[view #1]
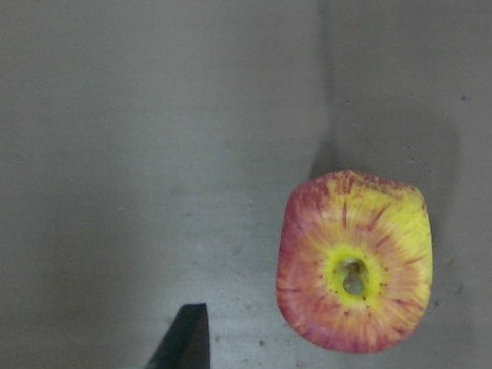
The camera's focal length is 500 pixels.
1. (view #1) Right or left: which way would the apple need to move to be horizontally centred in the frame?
Left.
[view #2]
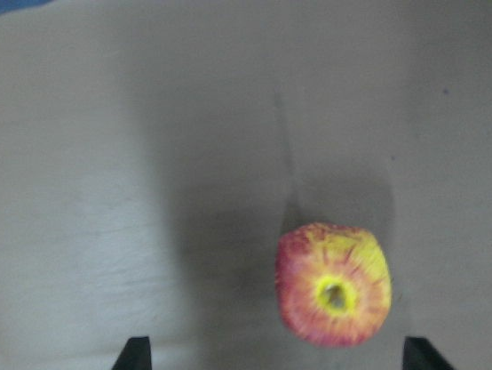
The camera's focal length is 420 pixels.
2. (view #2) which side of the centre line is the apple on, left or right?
Right.
